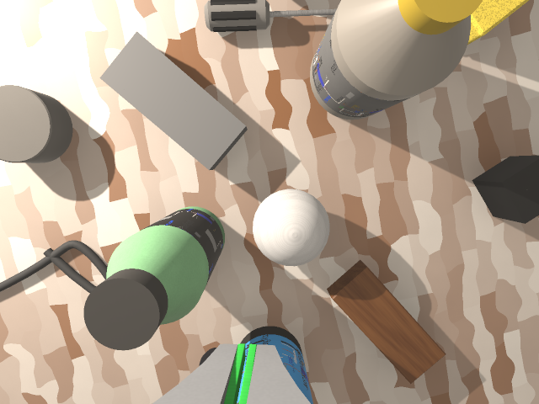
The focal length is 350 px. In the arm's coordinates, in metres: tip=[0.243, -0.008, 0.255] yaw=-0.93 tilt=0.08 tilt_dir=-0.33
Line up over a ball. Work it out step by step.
Ball: at (290, 227)
Spot straight below the gripper: (256, 235)
Gap right in the picture ≈ 0.024 m
Gap up in the picture ≈ 0.008 m
Picture right, in the arm's axes = (cos(yaw), sin(yaw)) = (cos(-0.93), sin(-0.93)) = (0.598, -0.802)
Picture up, in the arm's axes = (-sin(yaw), cos(yaw)) = (0.802, 0.598)
Move = gap right * picture right + gap up * picture up = 0.024 * (0.598, -0.802) + 0.008 * (0.802, 0.598) = (0.021, -0.014) m
Target = tip + move = (0.243, -0.008) + (0.021, -0.014) = (0.264, -0.022) m
Length of the move = sqrt(0.021^2 + (-0.014)^2) = 0.025 m
Lined up to begin with (within 0.02 m)? 0.025 >= 0.02, so no
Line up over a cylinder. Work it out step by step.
Cylinder: at (32, 126)
Spot straight below the gripper: (256, 235)
Gap right in the picture ≈ -0.157 m
Gap up in the picture ≈ 0.077 m
Picture right, in the arm's axes = (cos(yaw), sin(yaw)) = (cos(-0.93), sin(-0.93)) = (0.598, -0.802)
Picture up, in the arm's axes = (-sin(yaw), cos(yaw)) = (0.802, 0.598)
Move = gap right * picture right + gap up * picture up = -0.157 * (0.598, -0.802) + 0.077 * (0.802, 0.598) = (-0.032, 0.172) m
Target = tip + move = (0.243, -0.008) + (-0.032, 0.172) = (0.211, 0.164) m
Length of the move = sqrt((-0.032)^2 + 0.172^2) = 0.175 m
Lined up to begin with (within 0.02 m)? 0.175 >= 0.02, so no
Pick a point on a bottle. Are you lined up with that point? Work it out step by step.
Bottle: at (154, 278)
Spot straight below the gripper: (256, 235)
Gap right in the picture ≈ -0.042 m
Gap up in the picture ≈ 0.002 m
Picture right, in the arm's axes = (cos(yaw), sin(yaw)) = (cos(-0.93), sin(-0.93)) = (0.598, -0.802)
Picture up, in the arm's axes = (-sin(yaw), cos(yaw)) = (0.802, 0.598)
Move = gap right * picture right + gap up * picture up = -0.042 * (0.598, -0.802) + 0.002 * (0.802, 0.598) = (-0.024, 0.035) m
Target = tip + move = (0.243, -0.008) + (-0.024, 0.035) = (0.219, 0.027) m
Length of the move = sqrt((-0.024)^2 + 0.035^2) = 0.042 m
Lined up (within 0.02 m)? 0.042 >= 0.02, so no
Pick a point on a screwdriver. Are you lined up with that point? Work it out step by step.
Screwdriver: at (248, 14)
Spot straight below the gripper: (256, 235)
Gap right in the picture ≈ -0.005 m
Gap up in the picture ≈ 0.156 m
Picture right, in the arm's axes = (cos(yaw), sin(yaw)) = (cos(-0.93), sin(-0.93)) = (0.598, -0.802)
Picture up, in the arm's axes = (-sin(yaw), cos(yaw)) = (0.802, 0.598)
Move = gap right * picture right + gap up * picture up = -0.005 * (0.598, -0.802) + 0.156 * (0.802, 0.598) = (0.122, 0.097) m
Target = tip + move = (0.243, -0.008) + (0.122, 0.097) = (0.365, 0.089) m
Length of the move = sqrt(0.122^2 + 0.097^2) = 0.156 m
Lined up (within 0.02 m)? 0.156 >= 0.02, so no
